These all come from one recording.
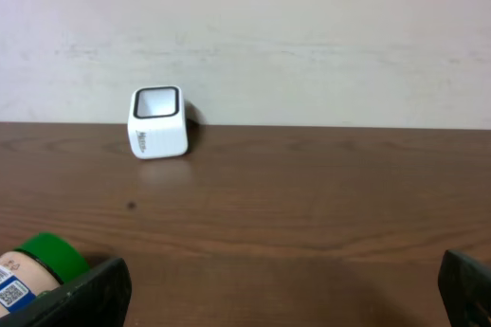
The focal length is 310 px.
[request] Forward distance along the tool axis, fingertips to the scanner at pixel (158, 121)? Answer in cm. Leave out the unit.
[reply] 38.5
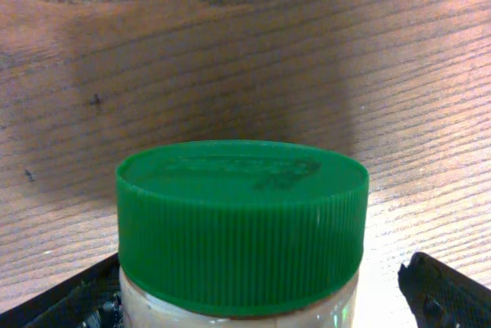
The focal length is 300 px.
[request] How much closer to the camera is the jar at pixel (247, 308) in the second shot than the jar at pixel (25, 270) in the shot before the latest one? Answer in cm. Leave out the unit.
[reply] 16.2
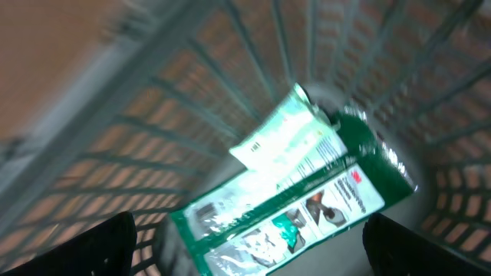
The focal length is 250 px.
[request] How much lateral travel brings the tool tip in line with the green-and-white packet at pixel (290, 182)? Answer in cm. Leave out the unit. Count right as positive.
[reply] 5.7
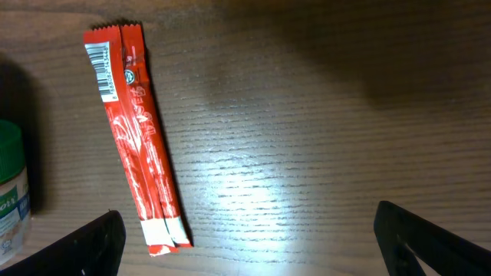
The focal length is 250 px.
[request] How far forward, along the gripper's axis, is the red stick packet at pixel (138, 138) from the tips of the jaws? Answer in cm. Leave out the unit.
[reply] 6.3
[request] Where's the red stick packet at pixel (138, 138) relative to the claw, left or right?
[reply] left
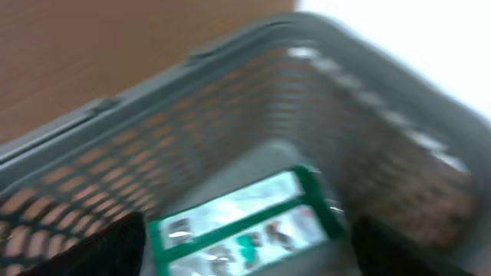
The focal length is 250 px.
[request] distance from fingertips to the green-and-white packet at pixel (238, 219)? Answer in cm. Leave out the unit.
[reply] 33.1
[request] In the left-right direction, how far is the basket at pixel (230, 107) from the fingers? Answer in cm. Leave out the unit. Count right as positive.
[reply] -2.3
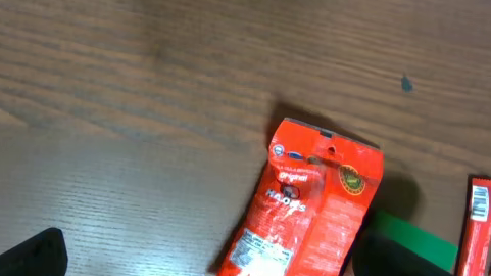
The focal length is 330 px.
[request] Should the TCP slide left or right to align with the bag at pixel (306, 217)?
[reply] right
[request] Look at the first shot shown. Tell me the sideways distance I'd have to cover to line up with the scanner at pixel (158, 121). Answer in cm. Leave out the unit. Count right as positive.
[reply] -18.8
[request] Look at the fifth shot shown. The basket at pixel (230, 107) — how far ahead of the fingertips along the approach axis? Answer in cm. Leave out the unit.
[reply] 25.4
